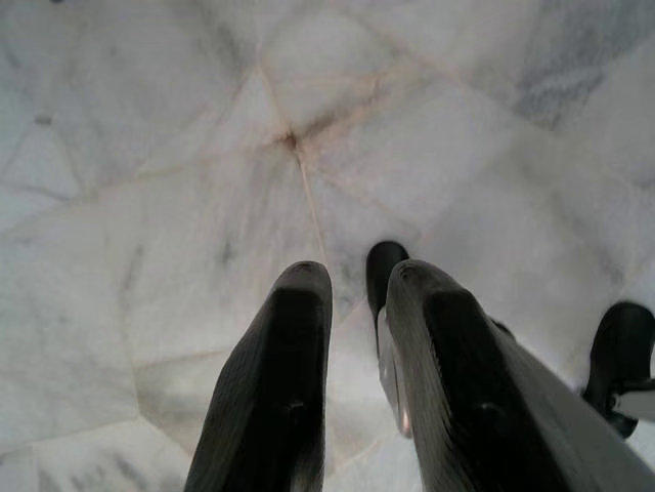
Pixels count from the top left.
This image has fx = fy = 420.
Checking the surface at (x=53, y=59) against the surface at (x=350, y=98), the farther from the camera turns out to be the surface at (x=53, y=59).
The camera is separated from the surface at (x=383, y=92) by 679 millimetres.
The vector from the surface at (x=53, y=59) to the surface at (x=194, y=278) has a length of 523 millimetres.
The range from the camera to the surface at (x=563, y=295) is 633 millimetres.
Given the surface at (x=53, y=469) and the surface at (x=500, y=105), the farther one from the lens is the surface at (x=53, y=469).
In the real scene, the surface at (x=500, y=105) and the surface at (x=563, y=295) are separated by 312 millimetres, point to point.
